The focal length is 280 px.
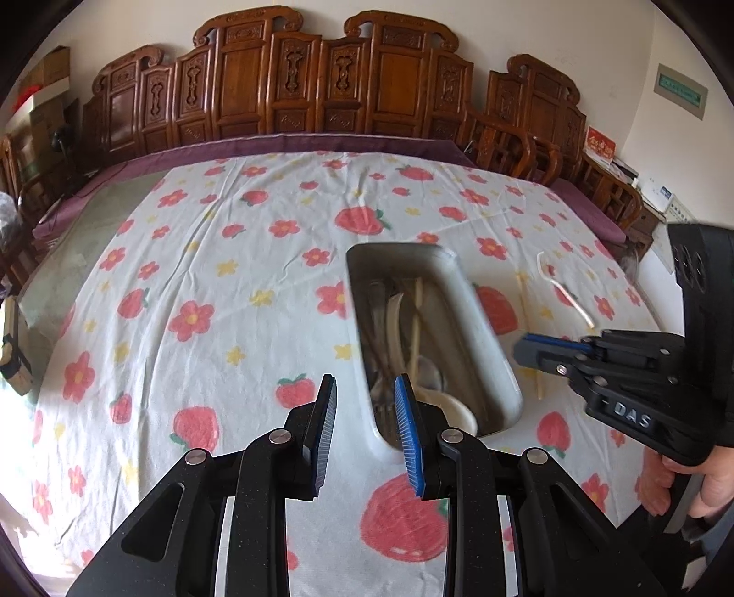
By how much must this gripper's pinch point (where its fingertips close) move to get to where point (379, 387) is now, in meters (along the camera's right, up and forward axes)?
(0.011, -0.032, 0.115)

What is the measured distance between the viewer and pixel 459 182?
558mm

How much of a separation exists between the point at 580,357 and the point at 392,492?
0.546ft

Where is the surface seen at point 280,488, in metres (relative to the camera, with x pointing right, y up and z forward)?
(-0.023, -0.048, 0.063)

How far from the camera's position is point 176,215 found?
1.270 ft

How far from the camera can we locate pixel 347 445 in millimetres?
211

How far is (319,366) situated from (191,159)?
107.1 centimetres

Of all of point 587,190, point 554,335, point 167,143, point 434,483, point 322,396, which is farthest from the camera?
point 587,190

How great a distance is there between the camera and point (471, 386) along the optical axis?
0.841 feet

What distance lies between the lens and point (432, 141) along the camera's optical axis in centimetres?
107.5

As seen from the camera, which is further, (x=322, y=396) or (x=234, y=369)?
(x=234, y=369)

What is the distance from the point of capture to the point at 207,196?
0.43 metres

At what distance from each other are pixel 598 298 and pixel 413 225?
361mm

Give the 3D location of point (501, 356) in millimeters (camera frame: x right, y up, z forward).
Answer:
(114, -37, 217)

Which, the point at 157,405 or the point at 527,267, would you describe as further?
the point at 527,267

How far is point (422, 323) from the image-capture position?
0.30m

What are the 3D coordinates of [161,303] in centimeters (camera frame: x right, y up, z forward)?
(-24.6, 1.1, 27.4)

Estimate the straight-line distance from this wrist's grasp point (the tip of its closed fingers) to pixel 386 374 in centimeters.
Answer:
12.5

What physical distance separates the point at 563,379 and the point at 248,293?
1.253 ft

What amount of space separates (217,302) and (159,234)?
213mm

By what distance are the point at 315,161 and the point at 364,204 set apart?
208mm

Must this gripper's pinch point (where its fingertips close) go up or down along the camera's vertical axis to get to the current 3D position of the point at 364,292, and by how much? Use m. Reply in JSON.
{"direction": "up", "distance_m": 0.056}

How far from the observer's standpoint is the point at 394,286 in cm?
32.3

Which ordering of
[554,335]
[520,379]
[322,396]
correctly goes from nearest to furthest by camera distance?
[322,396], [520,379], [554,335]

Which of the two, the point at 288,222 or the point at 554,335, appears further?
the point at 288,222

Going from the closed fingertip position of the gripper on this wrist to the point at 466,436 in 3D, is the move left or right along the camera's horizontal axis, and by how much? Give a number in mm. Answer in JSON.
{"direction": "right", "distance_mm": 31}

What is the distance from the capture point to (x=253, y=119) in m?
0.96
